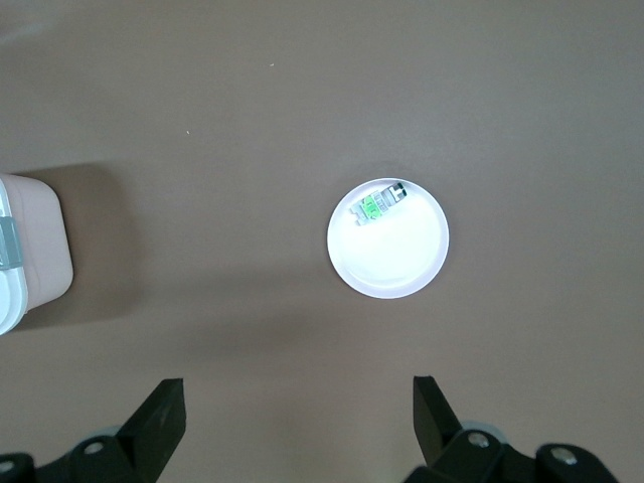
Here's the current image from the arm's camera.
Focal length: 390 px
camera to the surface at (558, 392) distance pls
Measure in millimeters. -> 620 mm
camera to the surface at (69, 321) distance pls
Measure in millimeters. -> 647 mm
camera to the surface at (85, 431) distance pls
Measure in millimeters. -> 666 mm
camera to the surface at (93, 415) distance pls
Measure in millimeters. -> 662 mm
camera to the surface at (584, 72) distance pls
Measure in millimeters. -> 567 mm
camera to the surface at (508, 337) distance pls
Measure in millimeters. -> 614 mm
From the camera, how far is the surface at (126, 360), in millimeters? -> 649 mm
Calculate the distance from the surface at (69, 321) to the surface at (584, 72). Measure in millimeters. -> 898 mm
